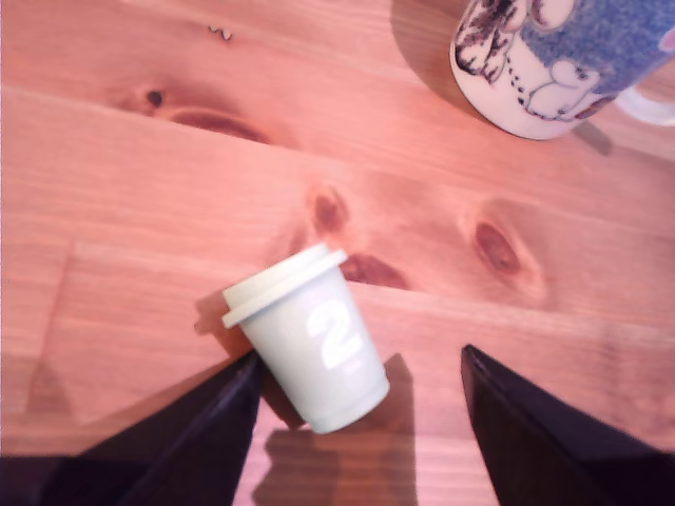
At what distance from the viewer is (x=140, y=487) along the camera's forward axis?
0.074 meters

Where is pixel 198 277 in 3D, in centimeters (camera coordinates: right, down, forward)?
(-4.1, 0.7, 14.1)

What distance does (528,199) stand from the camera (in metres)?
0.198

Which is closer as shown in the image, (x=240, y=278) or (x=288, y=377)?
(x=288, y=377)

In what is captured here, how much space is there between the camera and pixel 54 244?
5.20 inches

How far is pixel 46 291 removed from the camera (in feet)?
0.416

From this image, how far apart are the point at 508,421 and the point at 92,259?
0.114 m

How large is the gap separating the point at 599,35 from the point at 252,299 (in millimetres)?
144

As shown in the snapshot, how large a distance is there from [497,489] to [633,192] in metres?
0.172

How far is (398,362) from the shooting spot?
5.96 inches

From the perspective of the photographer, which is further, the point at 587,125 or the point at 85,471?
the point at 587,125

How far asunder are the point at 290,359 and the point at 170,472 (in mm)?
40

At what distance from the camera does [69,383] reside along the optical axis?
0.120 m

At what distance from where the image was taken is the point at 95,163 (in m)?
0.145

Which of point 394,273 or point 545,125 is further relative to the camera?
point 545,125

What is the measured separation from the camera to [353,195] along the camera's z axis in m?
0.171

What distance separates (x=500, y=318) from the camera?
0.559 ft

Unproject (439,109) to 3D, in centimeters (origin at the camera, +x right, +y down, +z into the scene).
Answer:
(4.3, -6.1, 20.3)

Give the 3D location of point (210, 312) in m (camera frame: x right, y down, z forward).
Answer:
(-0.036, 0.017, 0.138)

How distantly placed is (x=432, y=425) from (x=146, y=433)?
0.089 meters

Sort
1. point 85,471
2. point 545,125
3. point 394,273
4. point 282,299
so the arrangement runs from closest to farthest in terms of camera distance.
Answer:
point 85,471
point 282,299
point 394,273
point 545,125

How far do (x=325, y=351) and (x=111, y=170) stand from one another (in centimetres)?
8.7

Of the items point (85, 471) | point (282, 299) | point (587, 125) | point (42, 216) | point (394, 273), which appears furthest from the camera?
point (587, 125)
